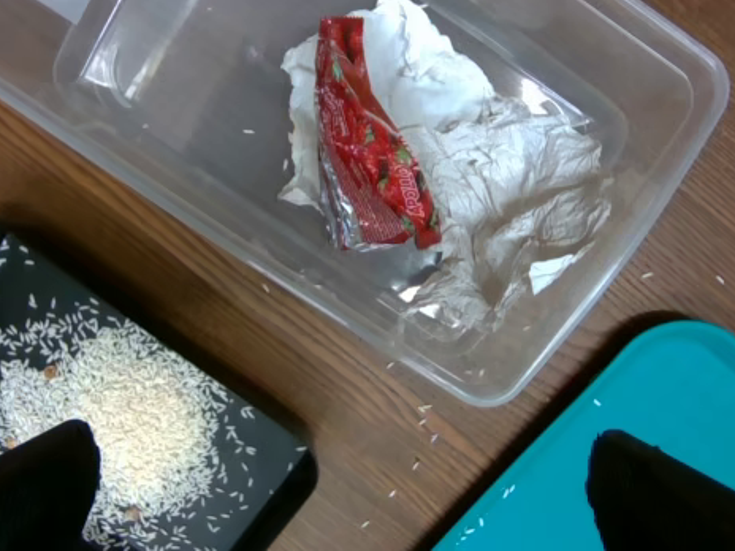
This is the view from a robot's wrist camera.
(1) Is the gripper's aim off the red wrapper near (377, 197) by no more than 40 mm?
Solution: Yes
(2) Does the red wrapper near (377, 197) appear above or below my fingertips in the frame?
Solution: Above
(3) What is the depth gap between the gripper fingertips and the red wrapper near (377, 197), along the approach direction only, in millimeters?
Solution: About 199 mm
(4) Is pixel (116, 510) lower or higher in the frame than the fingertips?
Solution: Lower
